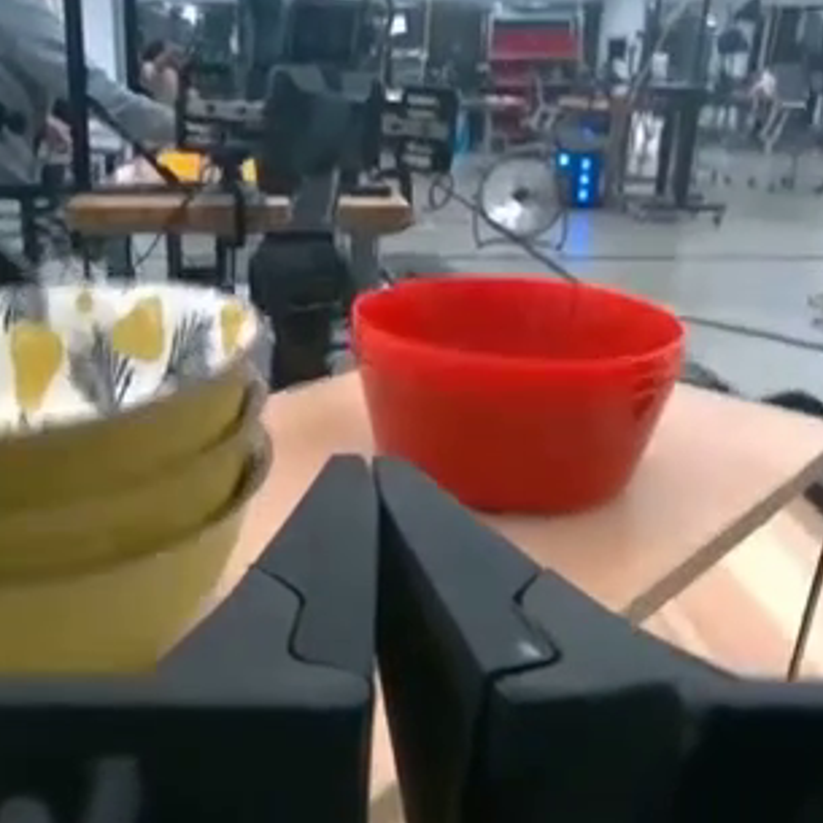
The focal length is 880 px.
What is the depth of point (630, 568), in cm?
26.6
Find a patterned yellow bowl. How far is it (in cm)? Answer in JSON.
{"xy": [12, 398], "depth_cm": 25.7}
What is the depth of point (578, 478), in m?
0.292
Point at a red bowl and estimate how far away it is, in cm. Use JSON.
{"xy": [516, 368], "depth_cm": 27.0}
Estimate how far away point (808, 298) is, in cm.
343.6
